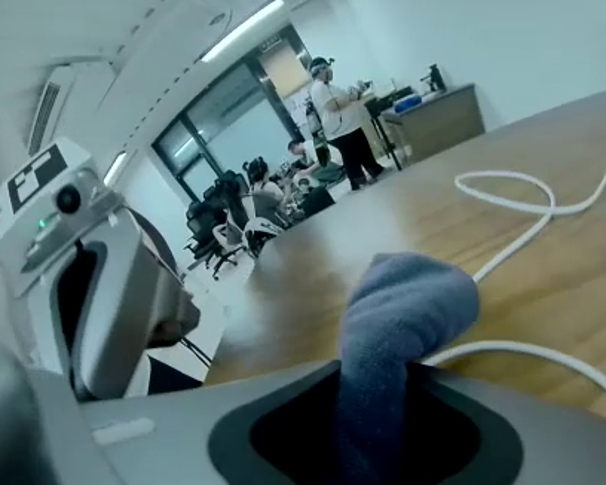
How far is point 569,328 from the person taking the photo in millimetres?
63

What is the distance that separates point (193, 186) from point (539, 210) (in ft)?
17.157

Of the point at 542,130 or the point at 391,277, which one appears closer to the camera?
the point at 391,277

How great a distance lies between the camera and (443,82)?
1163 mm

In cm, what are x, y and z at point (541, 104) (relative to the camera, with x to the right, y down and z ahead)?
(86.7, -58.1, 47.9)

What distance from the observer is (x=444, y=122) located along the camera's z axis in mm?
1017

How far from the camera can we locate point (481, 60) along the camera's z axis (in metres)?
0.700

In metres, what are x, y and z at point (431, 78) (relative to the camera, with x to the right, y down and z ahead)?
(0.798, -1.170, 1.192)

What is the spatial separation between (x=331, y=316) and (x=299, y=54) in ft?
14.007

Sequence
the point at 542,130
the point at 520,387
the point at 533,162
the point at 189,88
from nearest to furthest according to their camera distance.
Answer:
1. the point at 520,387
2. the point at 533,162
3. the point at 542,130
4. the point at 189,88

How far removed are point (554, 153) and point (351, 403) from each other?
0.348 m

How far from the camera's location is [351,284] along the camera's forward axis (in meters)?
0.229

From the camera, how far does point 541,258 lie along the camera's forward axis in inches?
4.04

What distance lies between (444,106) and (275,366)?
55.26 inches

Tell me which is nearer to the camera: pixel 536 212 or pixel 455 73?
pixel 536 212

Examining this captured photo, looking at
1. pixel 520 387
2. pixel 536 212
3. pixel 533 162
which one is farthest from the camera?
pixel 533 162

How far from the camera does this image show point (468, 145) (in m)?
0.310

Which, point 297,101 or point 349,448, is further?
point 297,101

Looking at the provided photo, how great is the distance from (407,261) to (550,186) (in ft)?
0.670

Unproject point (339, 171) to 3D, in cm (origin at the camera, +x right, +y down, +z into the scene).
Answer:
(50.2, -104.8, 324.1)

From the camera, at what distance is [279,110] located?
12.145 ft

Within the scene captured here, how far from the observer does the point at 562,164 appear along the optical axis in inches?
5.44

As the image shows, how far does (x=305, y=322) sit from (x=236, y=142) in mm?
4491
